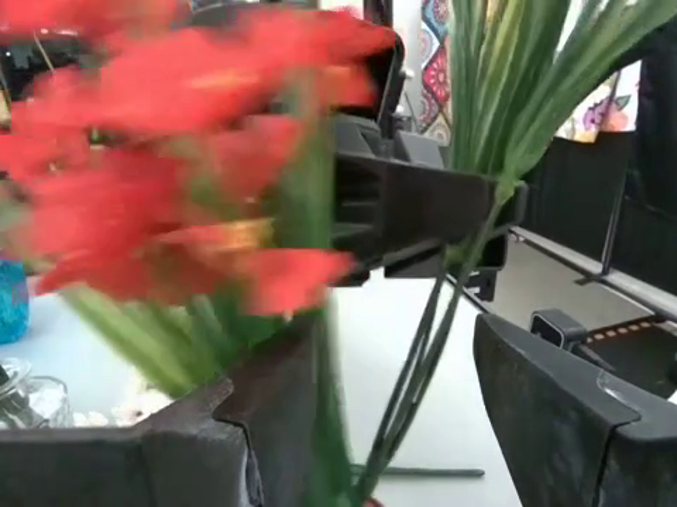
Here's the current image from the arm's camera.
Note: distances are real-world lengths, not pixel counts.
The straight-line distance between point (95, 337) and point (573, 445) is 23 inches.
The distance from the camera to point (95, 337) is 21 inches.
From the lens, point (239, 235) is about 4 inches away.
